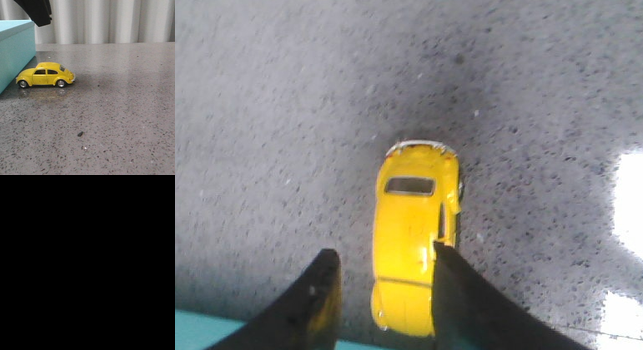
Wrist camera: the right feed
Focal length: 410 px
(1) Is the beetle at (x=411, y=238) within a radius of 0.05 meters around the gripper fingertips? Yes or no?
Solution: no
